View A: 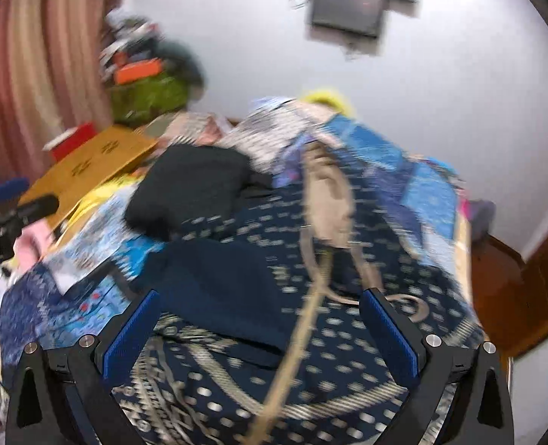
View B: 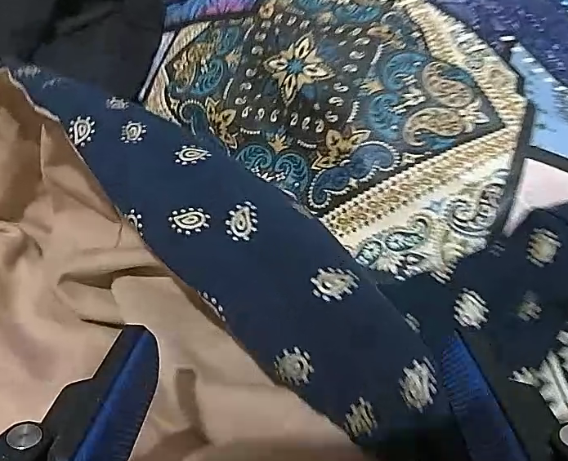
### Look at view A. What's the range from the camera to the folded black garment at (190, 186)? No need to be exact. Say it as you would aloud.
three hundred eighty-six millimetres

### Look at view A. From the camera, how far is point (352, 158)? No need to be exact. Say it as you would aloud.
five hundred seventy-nine millimetres

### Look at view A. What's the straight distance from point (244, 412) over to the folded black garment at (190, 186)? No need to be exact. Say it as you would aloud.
three hundred forty-eight millimetres

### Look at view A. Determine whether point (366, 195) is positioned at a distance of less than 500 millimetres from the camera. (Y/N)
Y

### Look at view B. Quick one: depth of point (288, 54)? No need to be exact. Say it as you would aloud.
two hundred fifty-four millimetres

